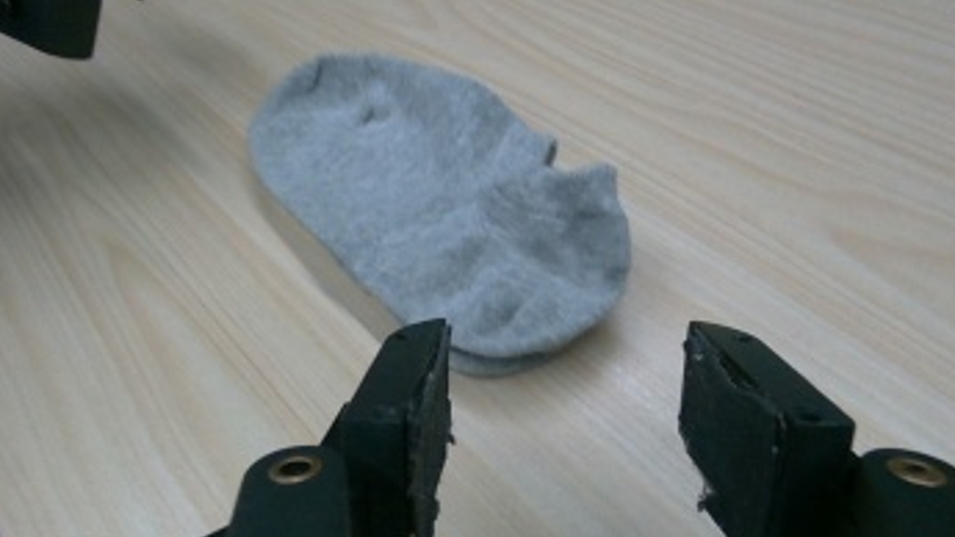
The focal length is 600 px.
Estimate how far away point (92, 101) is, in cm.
27.6
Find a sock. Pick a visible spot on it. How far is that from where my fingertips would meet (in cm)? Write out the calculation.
Where the fingertips would meet: pixel (561, 364), depth: about 11.2 cm
Sock: pixel (438, 206), depth: about 20.3 cm
Ahead = object depth - fingertip depth = 20.3 - 11.2 = 9.1 cm
Right of the fingertips: about -3.4 cm
Down from the fingertips: about -4.8 cm
Distance = sqrt(ahead^2 + right^2 + down^2) = sqrt(9.1^2 + (-3.4)^2 + (-4.8)^2) = 10.8 cm
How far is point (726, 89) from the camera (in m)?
0.244
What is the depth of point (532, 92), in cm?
25.3
